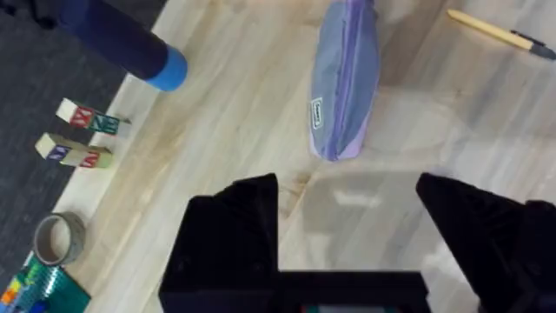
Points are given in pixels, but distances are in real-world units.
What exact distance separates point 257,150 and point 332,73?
0.570ft

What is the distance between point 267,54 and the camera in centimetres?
52.4

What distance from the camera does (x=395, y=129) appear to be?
44.9 cm

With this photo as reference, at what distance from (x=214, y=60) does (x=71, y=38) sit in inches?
72.22

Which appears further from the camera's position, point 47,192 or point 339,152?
point 47,192

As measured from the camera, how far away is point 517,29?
1.379ft

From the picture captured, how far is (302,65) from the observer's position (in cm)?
50.2

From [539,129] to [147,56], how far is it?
0.546m

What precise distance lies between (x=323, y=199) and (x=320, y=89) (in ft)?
0.521

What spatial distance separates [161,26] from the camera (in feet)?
1.964

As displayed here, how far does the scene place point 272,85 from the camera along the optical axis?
0.513 metres

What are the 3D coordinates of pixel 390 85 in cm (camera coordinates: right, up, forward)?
(16.7, 10.8, 45.9)

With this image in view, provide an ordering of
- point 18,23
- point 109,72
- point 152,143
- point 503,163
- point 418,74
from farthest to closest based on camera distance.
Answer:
point 18,23
point 109,72
point 152,143
point 418,74
point 503,163

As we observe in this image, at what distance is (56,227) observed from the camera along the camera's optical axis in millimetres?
598

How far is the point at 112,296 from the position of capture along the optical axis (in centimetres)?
54.7

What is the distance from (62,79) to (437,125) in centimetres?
211.3

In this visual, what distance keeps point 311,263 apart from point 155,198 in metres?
0.287

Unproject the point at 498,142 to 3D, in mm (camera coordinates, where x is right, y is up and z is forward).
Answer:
(289, 23, 410)

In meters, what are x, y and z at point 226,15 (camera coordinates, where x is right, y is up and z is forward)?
(-0.087, 0.255, 0.558)

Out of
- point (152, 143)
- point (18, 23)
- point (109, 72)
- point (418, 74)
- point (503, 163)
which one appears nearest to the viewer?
point (503, 163)

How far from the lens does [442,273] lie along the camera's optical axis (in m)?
0.409

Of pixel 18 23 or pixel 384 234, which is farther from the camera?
pixel 18 23

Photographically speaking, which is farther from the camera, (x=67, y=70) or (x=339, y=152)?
(x=67, y=70)
